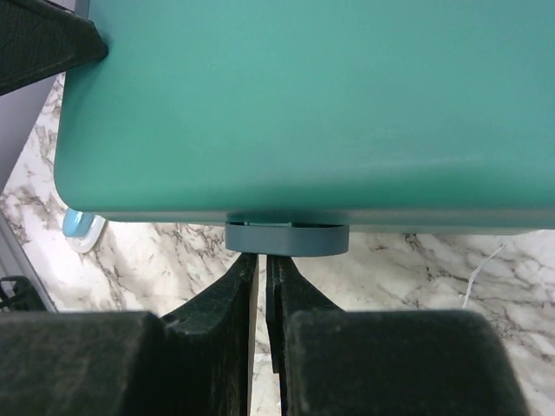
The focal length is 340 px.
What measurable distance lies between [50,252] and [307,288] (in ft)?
1.421

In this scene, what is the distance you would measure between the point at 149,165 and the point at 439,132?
0.091 m

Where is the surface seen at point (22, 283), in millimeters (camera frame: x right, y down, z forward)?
(-320, 92, 419)

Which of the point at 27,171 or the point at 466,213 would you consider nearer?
the point at 466,213

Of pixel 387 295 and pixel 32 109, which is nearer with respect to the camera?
pixel 387 295

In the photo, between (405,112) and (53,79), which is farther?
(53,79)

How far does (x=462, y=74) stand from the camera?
7.6 cm

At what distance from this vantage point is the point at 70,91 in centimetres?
14.8

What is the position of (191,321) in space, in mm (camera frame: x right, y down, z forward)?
(-18, 23, 70)

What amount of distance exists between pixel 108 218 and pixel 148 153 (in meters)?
0.053

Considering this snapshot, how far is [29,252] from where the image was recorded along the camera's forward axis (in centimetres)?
43.9

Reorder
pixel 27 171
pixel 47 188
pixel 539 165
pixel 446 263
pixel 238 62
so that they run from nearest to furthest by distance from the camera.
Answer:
pixel 539 165 < pixel 238 62 < pixel 446 263 < pixel 47 188 < pixel 27 171

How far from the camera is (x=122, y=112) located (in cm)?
12.9

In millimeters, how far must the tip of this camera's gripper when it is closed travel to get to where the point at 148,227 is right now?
224

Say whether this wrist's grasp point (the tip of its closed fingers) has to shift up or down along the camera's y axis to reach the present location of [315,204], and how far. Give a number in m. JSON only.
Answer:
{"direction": "up", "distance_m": 0.020}

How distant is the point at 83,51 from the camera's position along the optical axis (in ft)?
0.441

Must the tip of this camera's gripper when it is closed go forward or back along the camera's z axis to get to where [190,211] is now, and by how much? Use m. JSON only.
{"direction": "back", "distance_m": 0.035}

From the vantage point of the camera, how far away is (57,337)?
32 millimetres

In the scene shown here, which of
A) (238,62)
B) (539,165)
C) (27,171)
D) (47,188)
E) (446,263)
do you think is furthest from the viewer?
(27,171)

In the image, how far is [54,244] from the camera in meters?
0.414

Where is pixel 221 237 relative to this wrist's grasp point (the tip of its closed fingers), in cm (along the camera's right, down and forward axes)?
(-4.2, 0.5, 14.3)

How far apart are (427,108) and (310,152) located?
0.030 meters

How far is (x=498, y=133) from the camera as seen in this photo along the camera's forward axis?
72mm

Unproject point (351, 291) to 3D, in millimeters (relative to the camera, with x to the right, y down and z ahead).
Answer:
(50, 56, 235)

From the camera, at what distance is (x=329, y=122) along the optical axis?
89 millimetres

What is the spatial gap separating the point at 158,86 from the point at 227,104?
0.034 m

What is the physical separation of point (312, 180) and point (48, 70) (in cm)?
11.6
